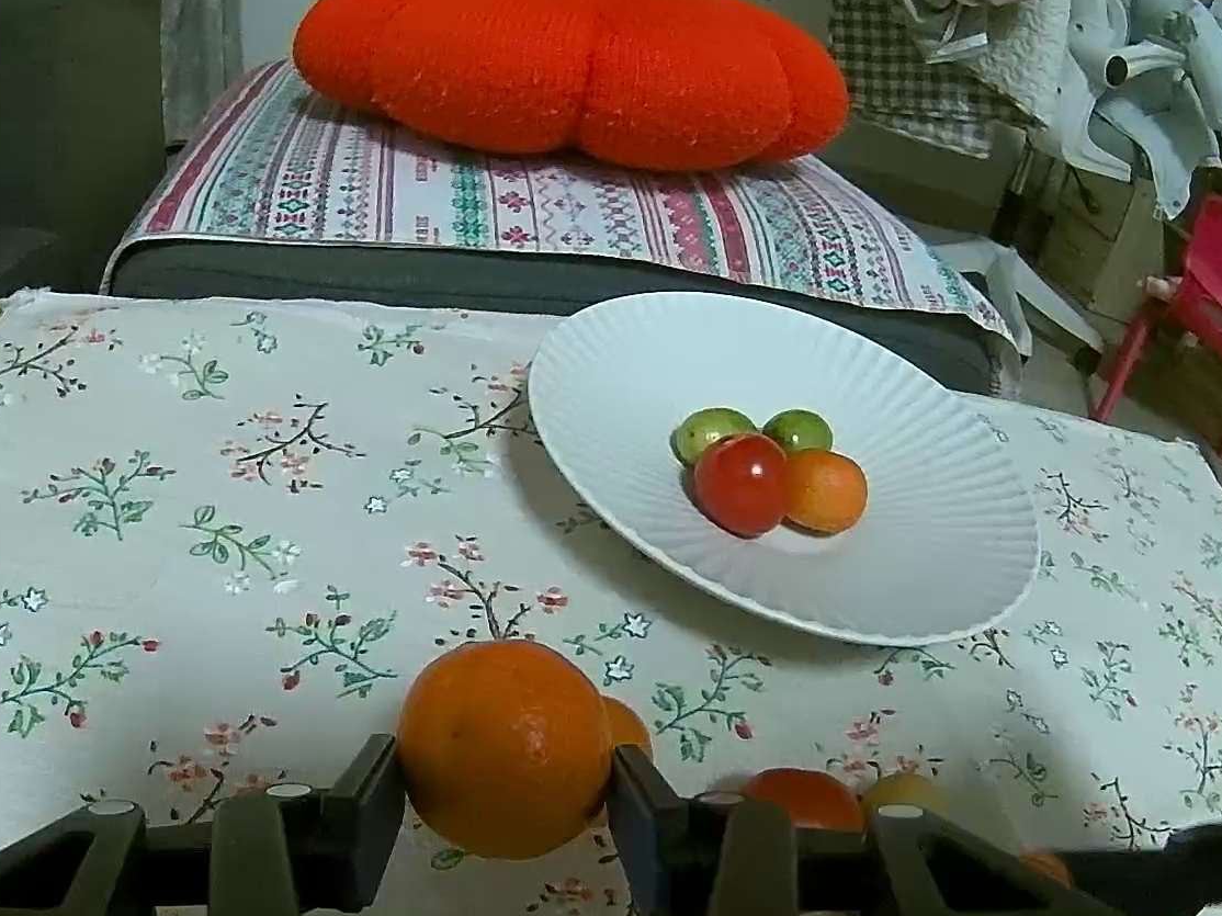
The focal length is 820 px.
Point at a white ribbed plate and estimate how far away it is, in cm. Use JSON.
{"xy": [939, 558], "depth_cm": 28.8}
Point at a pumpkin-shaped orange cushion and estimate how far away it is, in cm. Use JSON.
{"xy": [487, 58], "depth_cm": 37.5}
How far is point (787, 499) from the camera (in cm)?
29.5
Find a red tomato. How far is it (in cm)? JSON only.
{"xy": [744, 475], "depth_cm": 28.8}
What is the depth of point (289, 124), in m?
0.47
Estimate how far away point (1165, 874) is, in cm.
13.4
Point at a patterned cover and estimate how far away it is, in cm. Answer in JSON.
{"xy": [281, 162], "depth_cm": 41.3}
